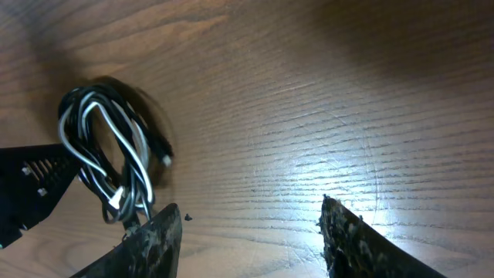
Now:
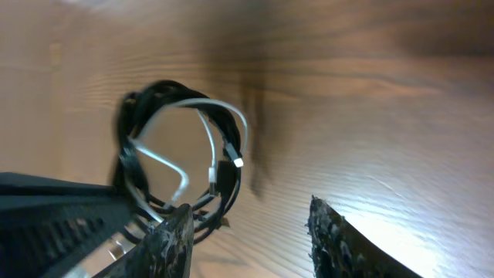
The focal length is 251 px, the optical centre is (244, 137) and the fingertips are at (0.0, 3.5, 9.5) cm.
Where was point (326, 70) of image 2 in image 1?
[136, 26]
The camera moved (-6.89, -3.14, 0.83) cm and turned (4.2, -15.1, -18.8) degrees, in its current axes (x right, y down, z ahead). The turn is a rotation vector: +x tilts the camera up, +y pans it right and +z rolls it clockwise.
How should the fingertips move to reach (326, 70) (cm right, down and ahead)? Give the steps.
Match in image 1: (136, 26)
Lens distortion: small
Corrected for the turn = (136, 26) rotated by (-4.2, 15.1, 18.8) degrees = (243, 36)
Parallax in x = 243 − 326 = -83 px
Pixels from centre = 243 − 244 = -1 px
Depth = (focal length × move right − pixels from centre × move ahead) / parallax = (251 × (-6.89) − (-1) × 0.83) / (-83) = (-1729.39 − (-0.83)) / (-83) = -1728.56 / (-83) = 20.8 cm
Right of the camera = (x − centre x) × depth / focal length = (326 − 244) × 20.8 / 251 = 6.8 cm
Down from the camera = (y − centre y) × depth / focal length = (70 − 137) × 20.8 / 251 = -5.6 cm
Offset = (right, down, depth) − fingertips = (6.8, -5.6, 20.8) − (0.0, 3.5, 9.5) = (6.8, -9.1, 11.3) cm
Between the fingers? no
